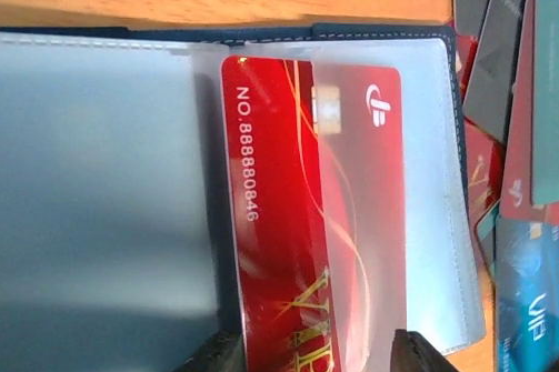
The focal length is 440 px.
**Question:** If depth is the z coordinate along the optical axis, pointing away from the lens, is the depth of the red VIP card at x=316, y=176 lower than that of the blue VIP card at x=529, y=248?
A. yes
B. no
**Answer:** A. yes

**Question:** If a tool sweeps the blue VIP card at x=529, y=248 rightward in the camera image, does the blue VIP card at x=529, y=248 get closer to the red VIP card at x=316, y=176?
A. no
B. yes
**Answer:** A. no

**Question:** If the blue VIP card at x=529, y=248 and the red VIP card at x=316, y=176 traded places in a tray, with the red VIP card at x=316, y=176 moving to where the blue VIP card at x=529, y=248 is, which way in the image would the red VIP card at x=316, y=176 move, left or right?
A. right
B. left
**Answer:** A. right

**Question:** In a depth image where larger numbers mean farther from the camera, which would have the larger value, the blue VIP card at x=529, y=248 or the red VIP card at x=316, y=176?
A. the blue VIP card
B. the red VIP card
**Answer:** A. the blue VIP card

